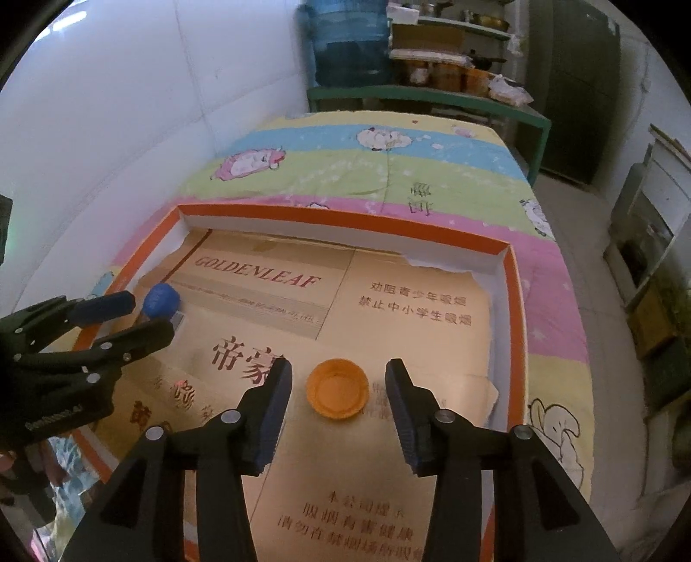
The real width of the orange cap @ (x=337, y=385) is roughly 0.031 m.
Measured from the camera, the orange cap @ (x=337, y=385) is 0.130 m away.
